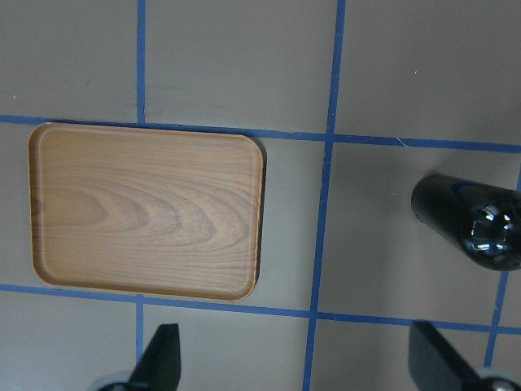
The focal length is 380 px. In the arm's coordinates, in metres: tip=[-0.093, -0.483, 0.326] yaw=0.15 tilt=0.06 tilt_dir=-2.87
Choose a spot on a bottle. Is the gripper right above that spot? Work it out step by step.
Bottle: at (476, 215)
Where the gripper would land: (289, 209)
Error right in the image ≈ 0.163 m
Error up in the image ≈ 0.017 m
Image right, in the arm's axes = (cos(yaw), sin(yaw)) = (cos(0.15), sin(0.15)) = (0.989, 0.149)
Image up, in the arm's axes = (-sin(yaw), cos(yaw)) = (-0.149, 0.989)
Move = error right × image right + error up × image up = 0.163 × (0.989, 0.149) + 0.017 × (-0.149, 0.989) = (0.159, 0.041) m
Target = tip + move = (-0.093, -0.483) + (0.159, 0.041) = (0.066, -0.442) m
Length of the move = √(0.159² + 0.041²) = 0.164 m
Lined up (within 0.02 m)? 0.164 ≥ 0.02, so no
